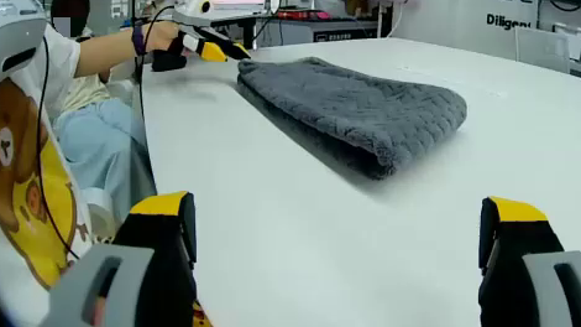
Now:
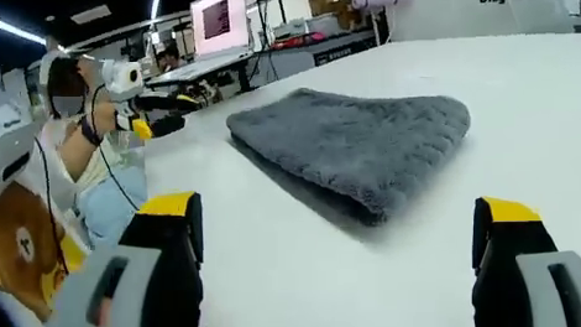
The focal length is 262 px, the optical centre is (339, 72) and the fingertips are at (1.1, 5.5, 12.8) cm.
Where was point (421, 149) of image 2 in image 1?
[428, 124]
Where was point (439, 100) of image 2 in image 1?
[445, 91]
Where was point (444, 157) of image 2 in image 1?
[443, 137]
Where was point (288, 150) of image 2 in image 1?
[302, 103]
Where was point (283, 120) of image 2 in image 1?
[295, 79]
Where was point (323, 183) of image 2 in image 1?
[337, 135]
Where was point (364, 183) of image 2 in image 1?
[379, 138]
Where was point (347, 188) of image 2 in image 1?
[363, 140]
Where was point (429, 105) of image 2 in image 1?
[436, 93]
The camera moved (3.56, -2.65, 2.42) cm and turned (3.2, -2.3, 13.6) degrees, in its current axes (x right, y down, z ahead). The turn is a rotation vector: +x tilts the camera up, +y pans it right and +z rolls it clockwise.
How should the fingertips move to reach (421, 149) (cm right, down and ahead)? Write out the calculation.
Same point in image 1: (428, 124)
Lens distortion: too large to triangulate
Estimated depth ≈ 21.2 cm
Right of the camera ≈ 7.1 cm
Down from the camera ≈ 6.7 cm
Offset = (right, down, depth) - fingertips = (7.1, 6.7, 21.2) - (1.1, 5.5, 12.8) = (6.0, 1.2, 8.4) cm
Between the fingers? no
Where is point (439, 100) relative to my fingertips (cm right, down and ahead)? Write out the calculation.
Same point in image 1: (445, 91)
Lens distortion: too large to triangulate
Estimated depth ≈ 28.5 cm
Right of the camera ≈ 11.6 cm
Down from the camera ≈ 3.2 cm
Offset = (right, down, depth) - fingertips = (11.6, 3.2, 28.5) - (1.1, 5.5, 12.8) = (10.5, -2.3, 15.7) cm
Between the fingers? no
